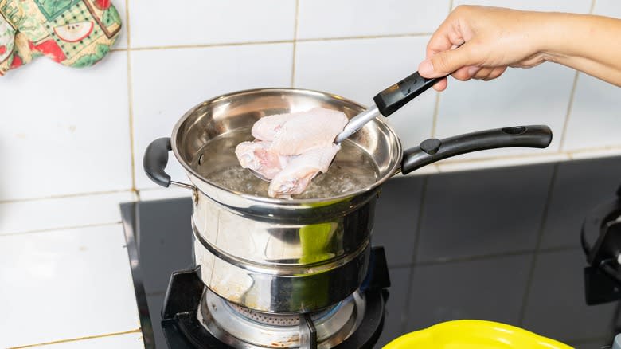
Judge whether the stainless steel pot lies more than 2 m away from the camera.
No
Which of point (359,175) and the pot rim is at the front, depth-wise?
the pot rim
Work out how far the black pot handle at (474,144) is from the camera's viewpoint. I need it in m.
Depth: 1.17 m.
How far off is the stainless steel pot at (293,229) from the pot rim at (275,199) (m)?
0.05 m or so.
Estimate the camera's range to point (523,104). I need it in m.
I'd estimate 1.50 m.
Along the viewing direction, how far away is point (16,38) (m)?
About 1.23 m.
